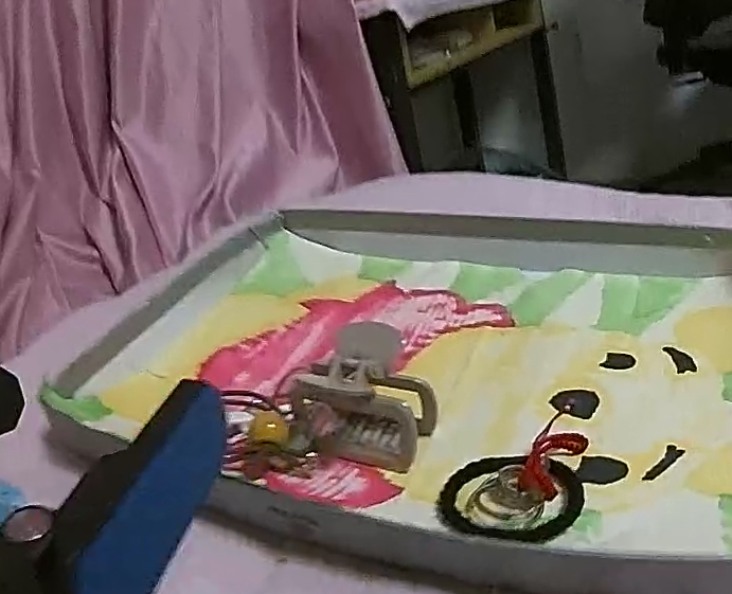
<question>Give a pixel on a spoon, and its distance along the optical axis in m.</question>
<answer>I can't find the spoon in this picture.</answer>
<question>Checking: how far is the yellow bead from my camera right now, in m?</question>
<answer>It's about 0.276m away.</answer>
